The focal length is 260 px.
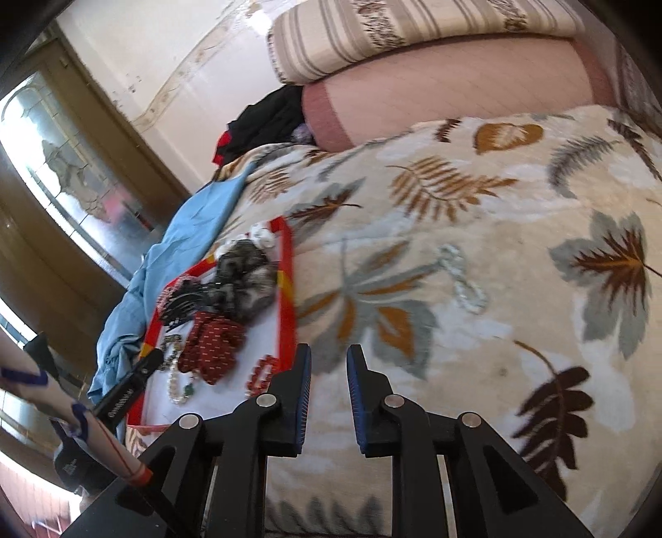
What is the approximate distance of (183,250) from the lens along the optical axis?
529 mm

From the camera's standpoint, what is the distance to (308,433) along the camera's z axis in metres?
0.164

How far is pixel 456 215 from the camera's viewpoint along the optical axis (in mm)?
228

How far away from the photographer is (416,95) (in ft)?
1.281

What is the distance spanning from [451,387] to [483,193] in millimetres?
204

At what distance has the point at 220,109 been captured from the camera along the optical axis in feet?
2.587

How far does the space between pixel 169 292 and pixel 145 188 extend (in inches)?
38.74

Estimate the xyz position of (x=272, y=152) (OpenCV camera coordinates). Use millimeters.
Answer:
(-146, -356, 602)

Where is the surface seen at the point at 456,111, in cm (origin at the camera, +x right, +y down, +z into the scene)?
(26.5, -35.5, 37.8)

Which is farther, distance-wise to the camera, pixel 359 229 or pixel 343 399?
pixel 359 229

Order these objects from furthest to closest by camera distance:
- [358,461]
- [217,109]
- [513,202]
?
1. [217,109]
2. [513,202]
3. [358,461]

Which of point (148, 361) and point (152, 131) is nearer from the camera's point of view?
point (148, 361)

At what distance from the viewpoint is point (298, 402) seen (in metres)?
0.081

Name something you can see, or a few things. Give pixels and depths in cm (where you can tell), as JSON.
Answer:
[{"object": "pale bead bracelet", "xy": [461, 277]}, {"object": "tray", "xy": [286, 289], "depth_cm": 24.7}, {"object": "bare blanket", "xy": [517, 289], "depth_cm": 15.5}]

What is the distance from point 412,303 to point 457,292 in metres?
0.039

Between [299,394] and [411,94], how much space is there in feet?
1.841

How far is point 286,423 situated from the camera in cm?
7.2

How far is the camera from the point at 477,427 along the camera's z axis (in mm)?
60
